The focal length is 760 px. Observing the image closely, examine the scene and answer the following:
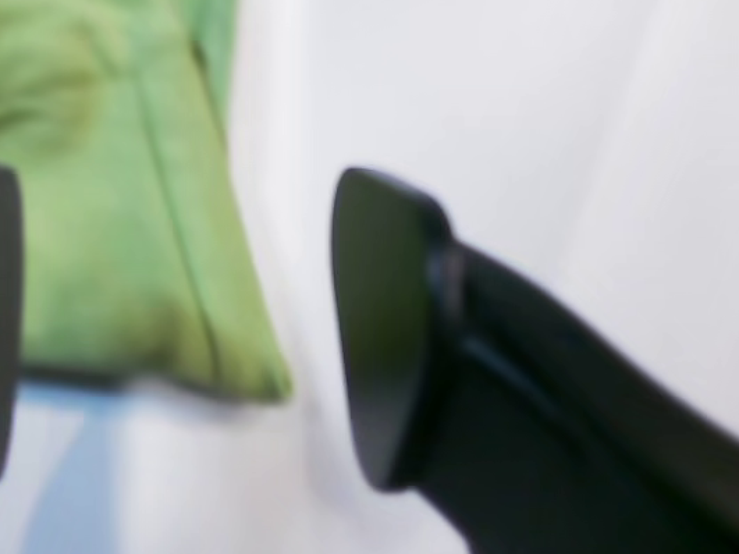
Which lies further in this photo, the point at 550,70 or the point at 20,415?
the point at 550,70

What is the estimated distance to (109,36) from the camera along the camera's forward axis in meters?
0.161

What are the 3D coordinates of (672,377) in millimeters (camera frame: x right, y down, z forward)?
(81, 28, 242)

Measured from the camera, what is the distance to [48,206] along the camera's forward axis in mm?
153

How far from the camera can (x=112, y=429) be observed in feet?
0.532

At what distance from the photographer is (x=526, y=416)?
0.079 meters

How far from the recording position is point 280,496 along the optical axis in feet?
0.599

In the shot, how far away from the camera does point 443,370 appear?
88 millimetres

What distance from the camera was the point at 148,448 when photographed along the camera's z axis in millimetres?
166

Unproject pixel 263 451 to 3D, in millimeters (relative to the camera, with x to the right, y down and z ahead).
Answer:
(-25, 41, 180)

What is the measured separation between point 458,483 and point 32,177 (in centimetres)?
11.1

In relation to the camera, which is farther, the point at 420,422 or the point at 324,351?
the point at 324,351

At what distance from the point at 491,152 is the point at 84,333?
4.57 inches

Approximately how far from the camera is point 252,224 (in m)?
0.179

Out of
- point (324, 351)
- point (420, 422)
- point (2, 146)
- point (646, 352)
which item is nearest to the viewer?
point (420, 422)

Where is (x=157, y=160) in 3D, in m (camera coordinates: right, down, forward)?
(-0.047, -0.026, 0.165)

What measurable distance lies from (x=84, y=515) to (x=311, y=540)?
56 millimetres

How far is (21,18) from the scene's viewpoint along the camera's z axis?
0.152 m

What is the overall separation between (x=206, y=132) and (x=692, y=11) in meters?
0.153

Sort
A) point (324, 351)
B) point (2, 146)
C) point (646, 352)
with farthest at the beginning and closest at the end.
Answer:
point (646, 352), point (324, 351), point (2, 146)

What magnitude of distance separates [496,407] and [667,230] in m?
0.174

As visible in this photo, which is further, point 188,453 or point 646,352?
point 646,352

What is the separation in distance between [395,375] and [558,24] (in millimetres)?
158
